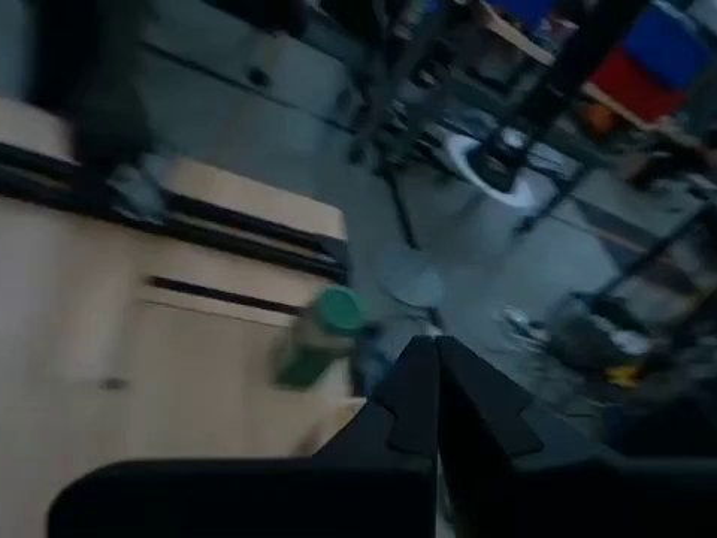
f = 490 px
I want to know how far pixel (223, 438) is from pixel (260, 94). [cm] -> 256.3 cm
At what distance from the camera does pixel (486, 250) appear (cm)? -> 275.9 cm.
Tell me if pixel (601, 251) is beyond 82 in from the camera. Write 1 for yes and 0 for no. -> 1
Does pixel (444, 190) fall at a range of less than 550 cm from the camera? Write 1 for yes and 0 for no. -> 1
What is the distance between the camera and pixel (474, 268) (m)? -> Estimated at 2.558 m.
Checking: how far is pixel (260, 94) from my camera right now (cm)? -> Its depth is about 267.5 cm.
